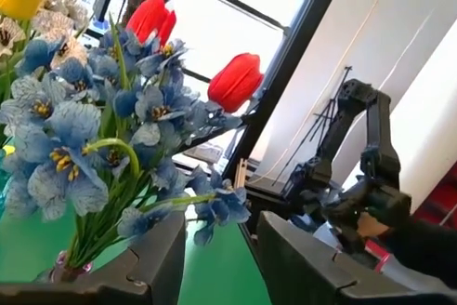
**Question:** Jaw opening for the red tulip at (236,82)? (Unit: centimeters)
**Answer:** Something like 2.8 cm.

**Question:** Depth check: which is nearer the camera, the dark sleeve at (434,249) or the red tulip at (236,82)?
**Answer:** That would be the red tulip.

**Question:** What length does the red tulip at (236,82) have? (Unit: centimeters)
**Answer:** Best guess, 4.4 cm.

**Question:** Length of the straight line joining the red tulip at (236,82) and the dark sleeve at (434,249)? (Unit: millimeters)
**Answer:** 560 mm

